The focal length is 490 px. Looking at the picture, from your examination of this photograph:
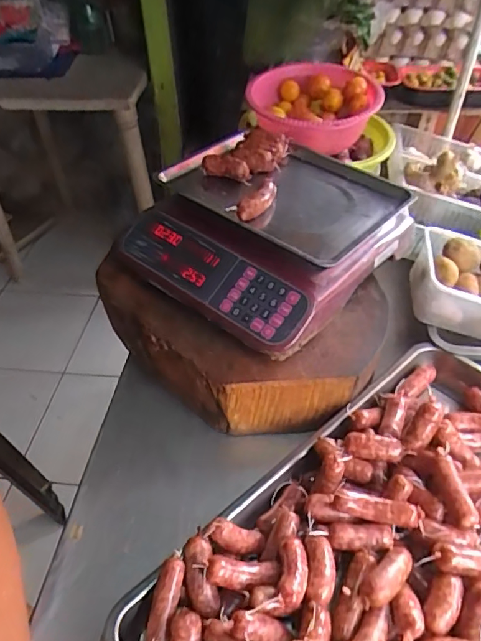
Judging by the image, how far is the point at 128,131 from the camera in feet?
4.993

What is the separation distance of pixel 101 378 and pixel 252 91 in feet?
3.360

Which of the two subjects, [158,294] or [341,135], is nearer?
[158,294]

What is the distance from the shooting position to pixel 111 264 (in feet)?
2.468

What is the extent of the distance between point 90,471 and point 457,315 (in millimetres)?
567

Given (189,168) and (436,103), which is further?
(436,103)

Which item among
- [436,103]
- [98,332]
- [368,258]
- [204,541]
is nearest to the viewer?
[204,541]

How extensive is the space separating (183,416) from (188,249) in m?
0.240

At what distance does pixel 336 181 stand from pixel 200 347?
340 mm

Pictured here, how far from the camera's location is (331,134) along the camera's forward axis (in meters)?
0.848

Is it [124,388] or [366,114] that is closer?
[124,388]

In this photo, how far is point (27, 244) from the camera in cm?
228.5

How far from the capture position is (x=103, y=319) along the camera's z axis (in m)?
1.603

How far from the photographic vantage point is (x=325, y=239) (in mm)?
652

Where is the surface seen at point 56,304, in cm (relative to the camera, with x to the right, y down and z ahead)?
(-73.3, -6.0, 198.6)

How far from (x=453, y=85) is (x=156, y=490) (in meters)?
1.005

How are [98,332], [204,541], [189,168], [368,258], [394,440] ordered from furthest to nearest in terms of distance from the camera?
[98,332] → [189,168] → [368,258] → [394,440] → [204,541]

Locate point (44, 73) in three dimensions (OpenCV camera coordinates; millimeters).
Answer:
(-617, -771, 1640)

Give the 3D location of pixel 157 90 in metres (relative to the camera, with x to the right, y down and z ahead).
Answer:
(-0.248, -0.676, 1.539)

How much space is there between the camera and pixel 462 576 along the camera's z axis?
1.577 feet

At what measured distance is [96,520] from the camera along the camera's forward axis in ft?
1.938

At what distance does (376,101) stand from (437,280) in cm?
33.2

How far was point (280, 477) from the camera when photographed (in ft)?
1.917
